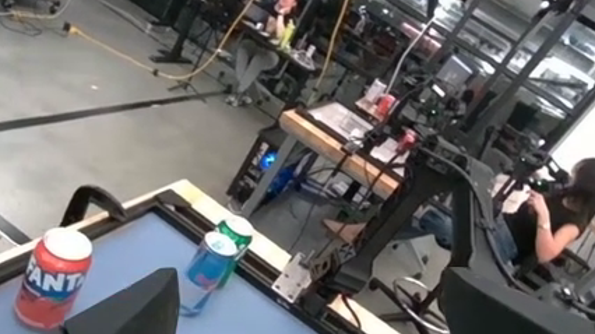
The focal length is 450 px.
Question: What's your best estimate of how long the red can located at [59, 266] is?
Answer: 0.128 m

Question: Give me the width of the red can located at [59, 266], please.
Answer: 0.061 m

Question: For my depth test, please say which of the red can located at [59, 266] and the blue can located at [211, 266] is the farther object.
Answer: The blue can

